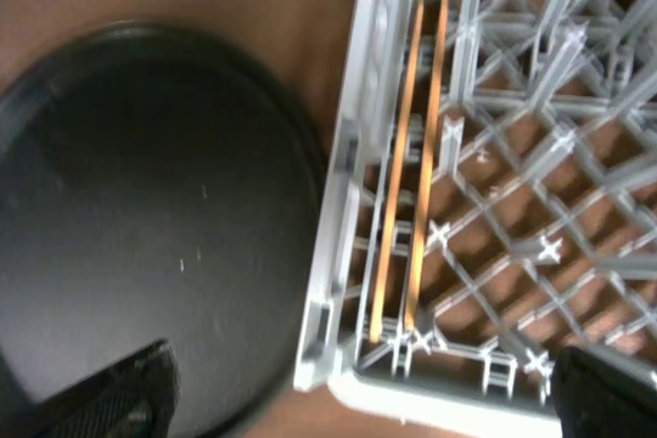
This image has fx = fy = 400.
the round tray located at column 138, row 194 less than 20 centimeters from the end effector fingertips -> nope
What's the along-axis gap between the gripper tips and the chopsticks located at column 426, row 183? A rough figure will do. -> Approx. 19 centimeters.
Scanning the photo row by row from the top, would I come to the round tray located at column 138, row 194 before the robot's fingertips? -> Yep.
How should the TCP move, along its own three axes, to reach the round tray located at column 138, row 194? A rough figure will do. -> Move the gripper 19 centimeters left, 5 centimeters down and 24 centimeters forward.
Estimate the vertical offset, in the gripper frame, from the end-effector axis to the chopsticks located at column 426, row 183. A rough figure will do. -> It's 2 centimeters down in the gripper's frame.
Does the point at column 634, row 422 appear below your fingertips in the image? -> Yep.
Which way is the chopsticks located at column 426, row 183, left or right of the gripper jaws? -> From what I can see, right.
